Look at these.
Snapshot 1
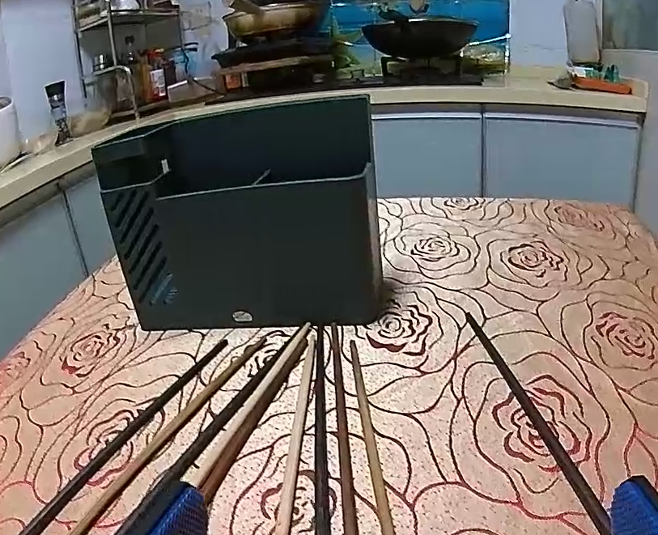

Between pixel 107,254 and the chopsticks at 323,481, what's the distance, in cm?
Roughly 98 cm.
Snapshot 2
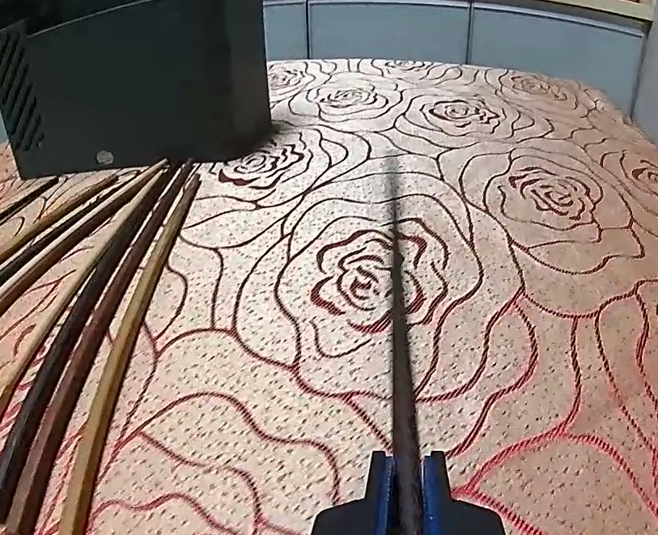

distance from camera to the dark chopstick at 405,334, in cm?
About 17 cm.
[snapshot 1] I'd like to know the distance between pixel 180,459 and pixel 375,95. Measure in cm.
About 103 cm.
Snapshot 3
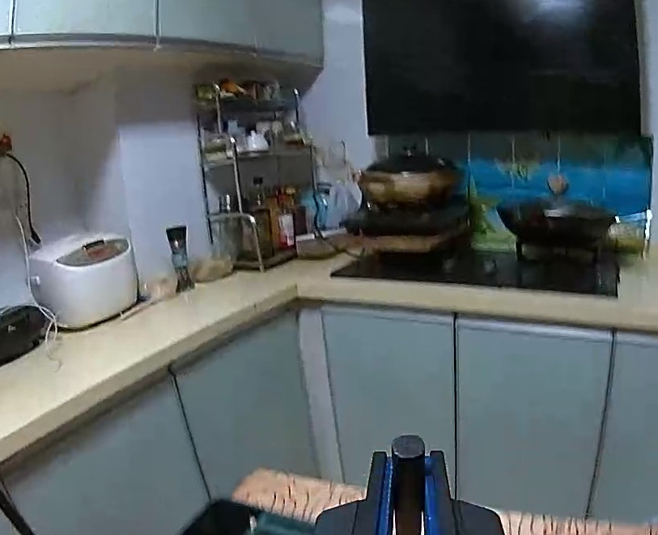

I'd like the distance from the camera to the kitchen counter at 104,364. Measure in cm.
It's roughly 89 cm from the lens.
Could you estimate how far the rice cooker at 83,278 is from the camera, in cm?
About 110 cm.
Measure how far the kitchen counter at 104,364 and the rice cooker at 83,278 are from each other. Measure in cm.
I get 31 cm.
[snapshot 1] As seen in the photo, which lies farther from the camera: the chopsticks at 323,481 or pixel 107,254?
Pixel 107,254 sits farther back.
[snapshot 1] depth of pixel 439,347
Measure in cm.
Close to 33 cm.
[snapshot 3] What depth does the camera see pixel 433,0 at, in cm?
Around 137 cm.
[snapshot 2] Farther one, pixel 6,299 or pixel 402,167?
Pixel 402,167, it's more distant.
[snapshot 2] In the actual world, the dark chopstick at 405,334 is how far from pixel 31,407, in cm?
Just about 14 cm.
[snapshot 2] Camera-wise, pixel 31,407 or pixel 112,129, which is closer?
Pixel 31,407 is in front.
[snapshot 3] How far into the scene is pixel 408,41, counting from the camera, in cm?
I'd say 145 cm.
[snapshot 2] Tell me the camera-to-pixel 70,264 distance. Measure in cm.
Maybe 23 cm.
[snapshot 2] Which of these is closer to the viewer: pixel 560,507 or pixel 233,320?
Pixel 560,507, by the look of it.
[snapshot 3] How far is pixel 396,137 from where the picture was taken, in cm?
The depth is 167 cm.
